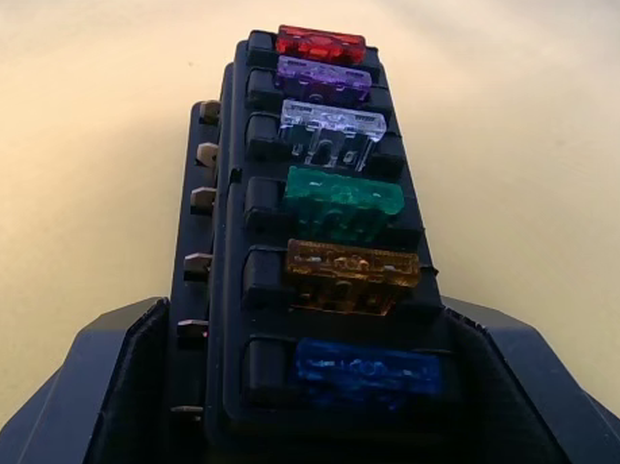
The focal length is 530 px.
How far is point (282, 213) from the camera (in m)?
0.090
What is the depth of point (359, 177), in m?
0.106
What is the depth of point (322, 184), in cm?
8.9
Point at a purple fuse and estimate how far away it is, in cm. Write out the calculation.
Pixel: (312, 82)
Opposite edges: (277, 75), (368, 92)
Size in the image = √((368 − 277)² + (92 − 75)²) = 93 px
Actual size ≈ 2.0 cm
Distance = focal length × actual size / size in the image = 530 × 2.0 / 93 = 11.4 cm
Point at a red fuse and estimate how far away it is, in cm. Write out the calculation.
Pixel: (339, 49)
Opposite edges: (277, 40), (364, 52)
Size in the image = √((364 − 277)² + (52 − 40)²) = 88 px
Actual size ≈ 2.1 cm
Distance = focal length × actual size / size in the image = 530 × 2.1 / 88 = 12.6 cm
